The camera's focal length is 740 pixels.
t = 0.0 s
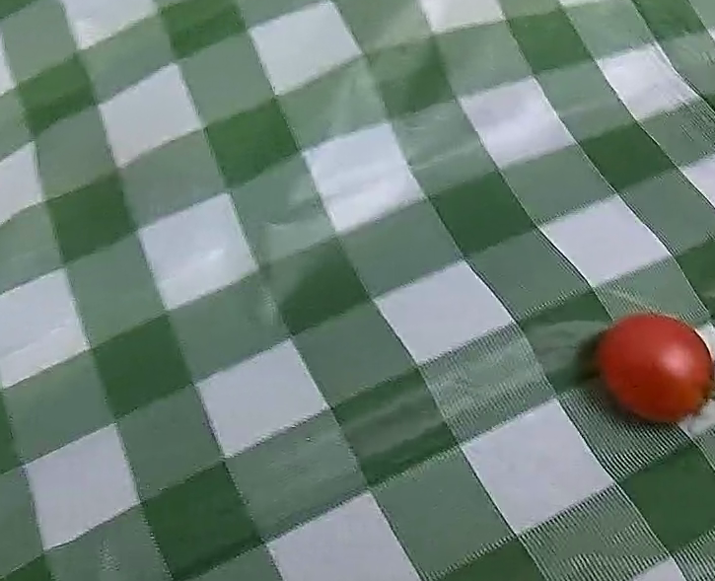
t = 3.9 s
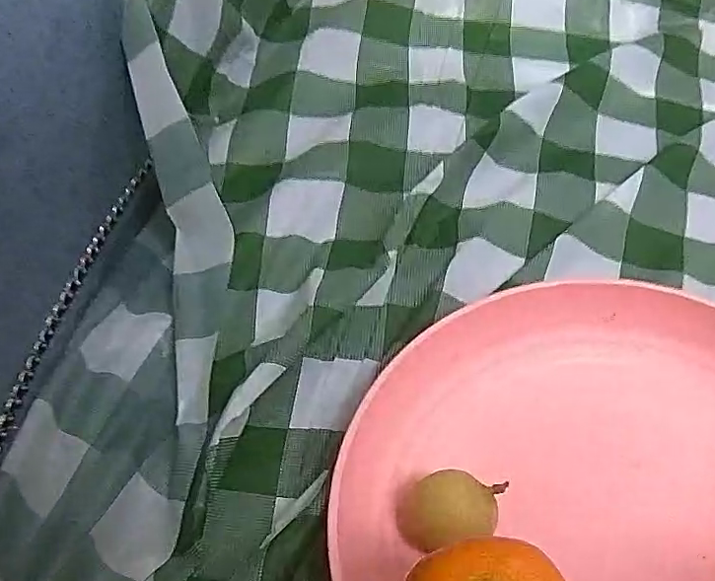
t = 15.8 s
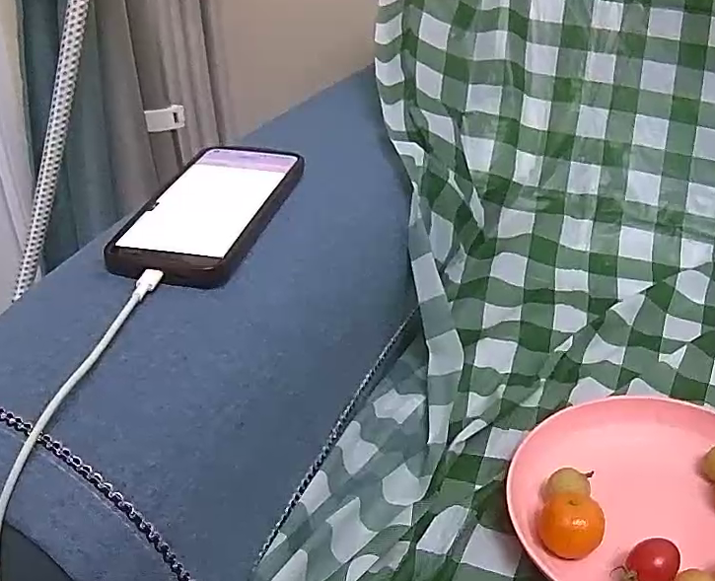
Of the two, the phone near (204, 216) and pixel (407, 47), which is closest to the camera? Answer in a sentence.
Pretty sure it's the phone near (204, 216).
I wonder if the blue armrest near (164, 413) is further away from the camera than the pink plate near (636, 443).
no
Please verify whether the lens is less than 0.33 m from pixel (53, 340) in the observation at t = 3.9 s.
yes
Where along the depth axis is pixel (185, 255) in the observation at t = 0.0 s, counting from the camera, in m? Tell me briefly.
About 0.244 m.
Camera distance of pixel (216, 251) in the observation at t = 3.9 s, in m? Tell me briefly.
0.270 m.
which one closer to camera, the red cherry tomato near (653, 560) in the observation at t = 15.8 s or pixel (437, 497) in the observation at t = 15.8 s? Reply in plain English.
Going with the red cherry tomato near (653, 560) in the observation at t = 15.8 s.
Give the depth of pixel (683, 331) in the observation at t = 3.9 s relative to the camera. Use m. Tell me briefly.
Approximately 0.260 m.
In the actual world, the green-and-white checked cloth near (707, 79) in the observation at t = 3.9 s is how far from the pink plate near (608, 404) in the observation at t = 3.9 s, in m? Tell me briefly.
Around 0.256 m, point to point.
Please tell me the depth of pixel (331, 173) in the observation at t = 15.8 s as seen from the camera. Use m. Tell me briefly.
0.539 m.
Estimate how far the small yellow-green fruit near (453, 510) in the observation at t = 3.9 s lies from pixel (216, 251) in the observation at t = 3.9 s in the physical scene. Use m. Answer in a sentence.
My estimate is 0.130 m.
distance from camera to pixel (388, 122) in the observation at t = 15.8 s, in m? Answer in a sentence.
Pixel (388, 122) in the observation at t = 15.8 s sits about 0.609 m away.
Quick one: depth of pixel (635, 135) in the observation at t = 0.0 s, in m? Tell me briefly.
0.263 m, roughly.
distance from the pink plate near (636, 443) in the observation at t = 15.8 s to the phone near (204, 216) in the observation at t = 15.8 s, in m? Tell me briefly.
0.323 m
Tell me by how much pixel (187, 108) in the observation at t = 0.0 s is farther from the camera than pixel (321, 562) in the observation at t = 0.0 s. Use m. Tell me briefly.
Roughly 0.072 m farther from the camera.
